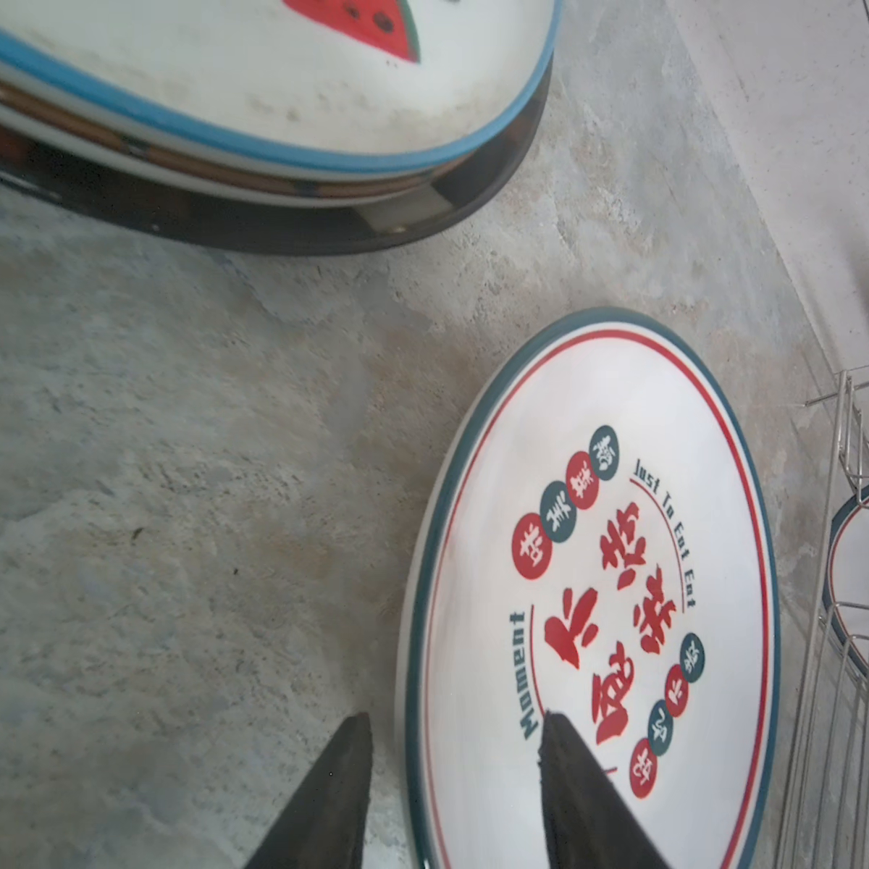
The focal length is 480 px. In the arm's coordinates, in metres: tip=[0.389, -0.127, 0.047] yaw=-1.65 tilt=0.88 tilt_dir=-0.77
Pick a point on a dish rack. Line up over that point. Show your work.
Dish rack: pixel (867, 809)
Spot straight below the gripper: (410, 723)
Offset right in the picture ≈ 0.406 m
Offset up in the picture ≈ -0.135 m
Picture right, in the arm's axes = (cos(yaw), sin(yaw)) = (cos(-1.65), sin(-1.65)) = (-0.079, -0.997)
Picture up, in the arm's axes = (-sin(yaw), cos(yaw)) = (0.997, -0.079)
Move = offset right * picture right + offset up * picture up = 0.406 * (-0.079, -0.997) + (-0.135) * (0.997, -0.079) = (-0.167, -0.394) m
Target = tip + move = (0.389, -0.127) + (-0.167, -0.394) = (0.222, -0.521) m
Distance to move = sqrt((-0.167)^2 + (-0.394)^2) = 0.428 m
Lined up to begin with (within 0.02 m)? 0.428 >= 0.02, so no
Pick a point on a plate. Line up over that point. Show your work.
Plate: pixel (592, 602)
Spot straight below the gripper: (410, 723)
Offset right in the picture ≈ 0.085 m
Offset up in the picture ≈ 0.018 m
Picture right, in the arm's axes = (cos(yaw), sin(yaw)) = (cos(-1.65), sin(-1.65)) = (-0.079, -0.997)
Picture up, in the arm's axes = (-sin(yaw), cos(yaw)) = (0.997, -0.079)
Move = offset right * picture right + offset up * picture up = 0.085 * (-0.079, -0.997) + 0.018 * (0.997, -0.079) = (0.011, -0.086) m
Target = tip + move = (0.389, -0.127) + (0.011, -0.086) = (0.400, -0.213) m
Distance to move = sqrt(0.011^2 + (-0.086)^2) = 0.087 m
Lined up to begin with (within 0.02 m)? 0.087 >= 0.02, so no
